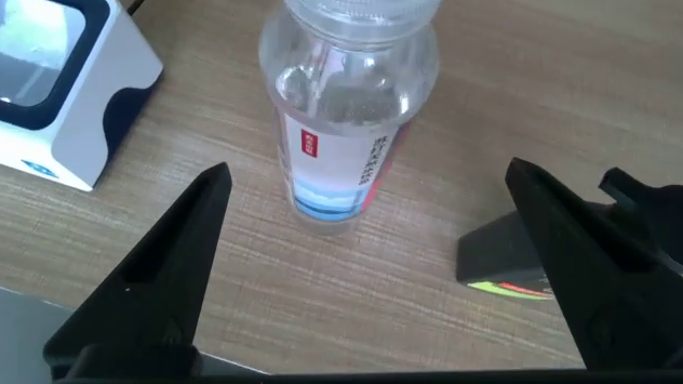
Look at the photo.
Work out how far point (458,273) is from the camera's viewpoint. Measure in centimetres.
25.8
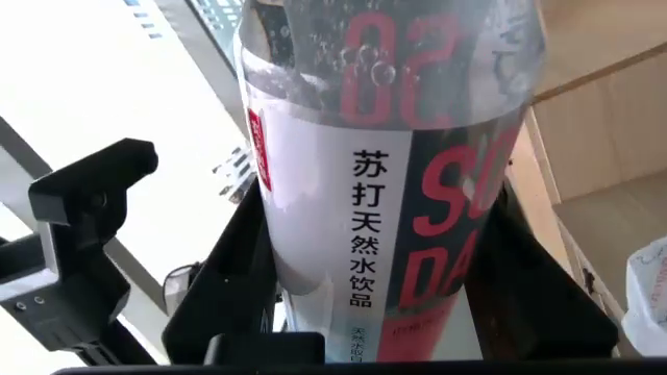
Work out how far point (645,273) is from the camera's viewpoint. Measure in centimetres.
41.1
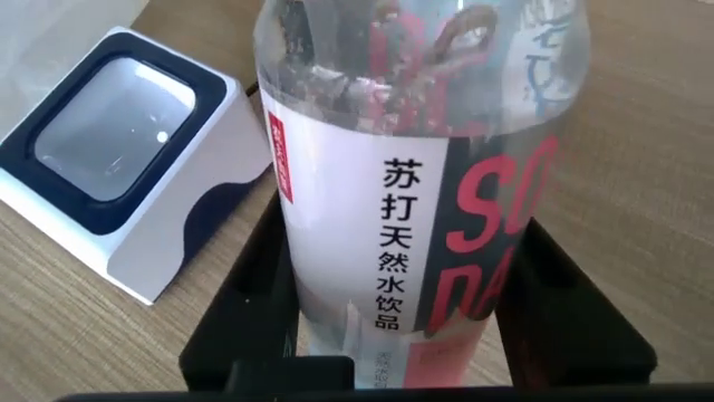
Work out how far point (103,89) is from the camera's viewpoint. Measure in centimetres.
20.7
